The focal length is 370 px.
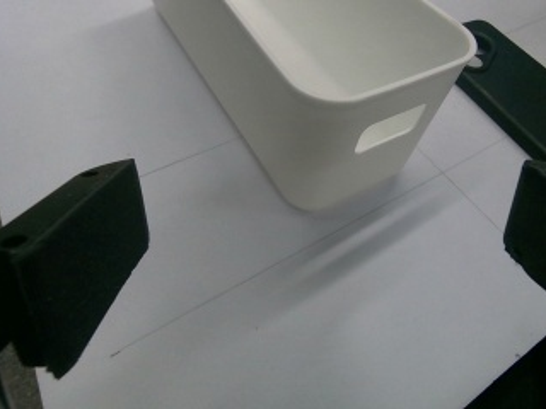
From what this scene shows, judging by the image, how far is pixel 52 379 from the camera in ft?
0.57

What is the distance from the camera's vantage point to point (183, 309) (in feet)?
0.62

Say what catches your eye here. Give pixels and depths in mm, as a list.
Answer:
- case (538, 103): 267 mm
- bin (325, 84): 281 mm

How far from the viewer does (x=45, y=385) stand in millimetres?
171

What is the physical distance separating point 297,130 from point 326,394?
0.12 meters

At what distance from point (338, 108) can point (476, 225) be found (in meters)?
0.14

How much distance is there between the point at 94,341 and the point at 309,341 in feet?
0.34

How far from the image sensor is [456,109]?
27.6cm

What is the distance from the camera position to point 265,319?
18.8 centimetres

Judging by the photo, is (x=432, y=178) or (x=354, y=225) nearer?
(x=354, y=225)

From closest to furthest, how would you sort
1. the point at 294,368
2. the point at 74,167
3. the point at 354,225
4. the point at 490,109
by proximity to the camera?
the point at 294,368 < the point at 354,225 < the point at 74,167 < the point at 490,109

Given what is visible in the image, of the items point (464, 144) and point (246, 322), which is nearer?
point (246, 322)

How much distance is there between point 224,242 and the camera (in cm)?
21.1

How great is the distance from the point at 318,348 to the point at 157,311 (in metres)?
0.08

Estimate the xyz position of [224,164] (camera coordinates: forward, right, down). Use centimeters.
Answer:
(24.2, -3.1, -2.6)

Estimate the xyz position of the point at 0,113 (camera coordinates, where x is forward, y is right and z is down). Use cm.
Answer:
(26.2, -18.2, -6.1)

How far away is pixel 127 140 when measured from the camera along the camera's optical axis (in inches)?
9.89

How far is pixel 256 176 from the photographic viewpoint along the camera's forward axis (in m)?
0.24
